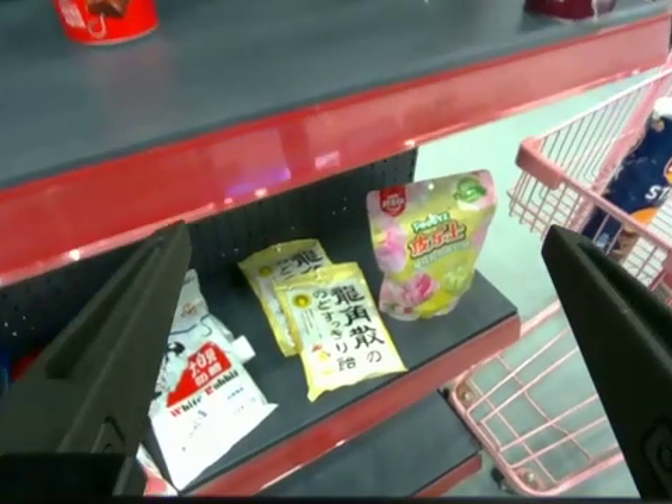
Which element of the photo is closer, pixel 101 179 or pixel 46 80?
pixel 101 179

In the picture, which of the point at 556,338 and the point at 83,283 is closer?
the point at 83,283

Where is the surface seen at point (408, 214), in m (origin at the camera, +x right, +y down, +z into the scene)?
(0.089, -0.045, 0.574)

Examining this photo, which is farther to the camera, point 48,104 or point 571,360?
point 571,360

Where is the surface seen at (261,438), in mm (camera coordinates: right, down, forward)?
(-89, 222, 537)

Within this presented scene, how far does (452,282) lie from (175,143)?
483 mm

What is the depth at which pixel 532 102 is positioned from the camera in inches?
12.79

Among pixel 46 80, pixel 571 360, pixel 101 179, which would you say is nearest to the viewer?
pixel 101 179

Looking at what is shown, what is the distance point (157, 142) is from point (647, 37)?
0.377 m

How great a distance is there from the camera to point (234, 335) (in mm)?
636

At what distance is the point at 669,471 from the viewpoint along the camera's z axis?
80 millimetres

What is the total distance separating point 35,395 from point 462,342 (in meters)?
0.617

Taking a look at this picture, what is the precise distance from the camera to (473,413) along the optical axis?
1003mm

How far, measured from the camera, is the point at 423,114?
0.938ft

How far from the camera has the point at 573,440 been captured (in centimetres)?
99.6

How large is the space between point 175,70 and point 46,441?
26.8cm

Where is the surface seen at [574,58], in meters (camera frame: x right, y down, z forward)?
(0.172, -0.140, 0.331)

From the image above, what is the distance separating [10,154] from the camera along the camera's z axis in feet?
0.722

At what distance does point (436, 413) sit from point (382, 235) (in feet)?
1.871

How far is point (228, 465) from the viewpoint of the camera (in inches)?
20.32

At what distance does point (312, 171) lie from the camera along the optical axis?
26.3 cm

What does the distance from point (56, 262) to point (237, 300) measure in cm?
46.4

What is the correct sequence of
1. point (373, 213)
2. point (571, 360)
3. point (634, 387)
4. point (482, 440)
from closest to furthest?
1. point (634, 387)
2. point (373, 213)
3. point (482, 440)
4. point (571, 360)
